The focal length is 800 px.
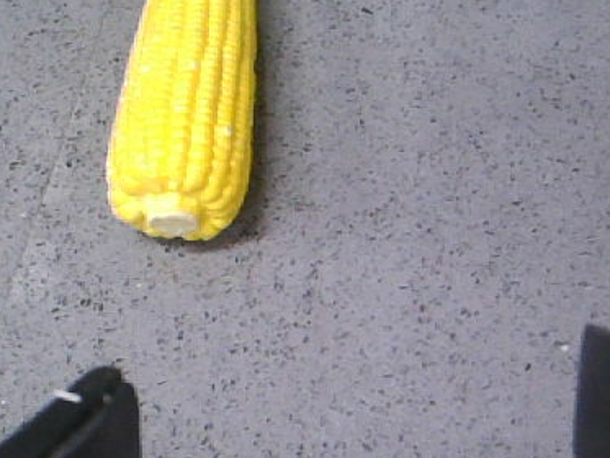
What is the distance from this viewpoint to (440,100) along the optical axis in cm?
34.5

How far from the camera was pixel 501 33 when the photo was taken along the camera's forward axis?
1.202 feet

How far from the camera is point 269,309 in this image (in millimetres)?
293

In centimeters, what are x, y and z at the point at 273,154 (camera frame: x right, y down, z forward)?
(-1.3, -3.1, 33.4)

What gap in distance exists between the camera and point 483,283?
0.294 m

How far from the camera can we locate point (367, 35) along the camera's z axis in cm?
37.1

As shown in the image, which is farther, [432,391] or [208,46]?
[208,46]

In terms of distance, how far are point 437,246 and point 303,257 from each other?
5.1 centimetres

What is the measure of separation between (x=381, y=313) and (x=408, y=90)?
110 millimetres

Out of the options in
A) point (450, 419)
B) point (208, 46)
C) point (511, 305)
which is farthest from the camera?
point (208, 46)

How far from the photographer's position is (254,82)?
32.9 centimetres

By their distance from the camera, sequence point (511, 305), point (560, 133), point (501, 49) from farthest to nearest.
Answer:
point (501, 49) > point (560, 133) > point (511, 305)

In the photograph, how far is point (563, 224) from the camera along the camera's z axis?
306 millimetres

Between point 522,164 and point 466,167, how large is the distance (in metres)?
0.023

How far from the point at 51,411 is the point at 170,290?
7.89 inches

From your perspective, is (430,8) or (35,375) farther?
(430,8)

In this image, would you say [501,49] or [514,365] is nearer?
[514,365]

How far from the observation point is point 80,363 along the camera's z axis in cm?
28.6

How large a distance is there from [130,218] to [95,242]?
31 mm

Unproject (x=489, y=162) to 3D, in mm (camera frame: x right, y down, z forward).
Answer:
(76, -27, 325)

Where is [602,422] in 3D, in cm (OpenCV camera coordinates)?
(3.9, 2.6, 10.6)

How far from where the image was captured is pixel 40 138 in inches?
13.55

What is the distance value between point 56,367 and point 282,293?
0.267 feet
